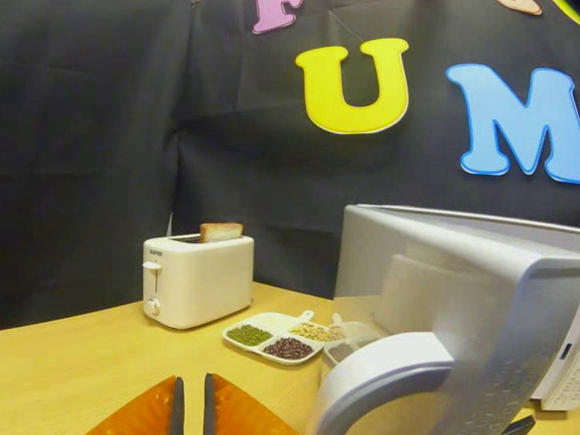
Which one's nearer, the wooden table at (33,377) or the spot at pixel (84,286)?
the wooden table at (33,377)
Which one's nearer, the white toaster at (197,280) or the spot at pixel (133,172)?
the white toaster at (197,280)
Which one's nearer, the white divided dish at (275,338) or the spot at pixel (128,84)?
the white divided dish at (275,338)
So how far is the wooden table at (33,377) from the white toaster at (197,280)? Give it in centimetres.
approximately 31 cm
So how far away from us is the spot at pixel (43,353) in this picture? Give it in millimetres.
approximately 289 mm
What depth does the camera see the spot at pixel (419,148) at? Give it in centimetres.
approximately 66 cm
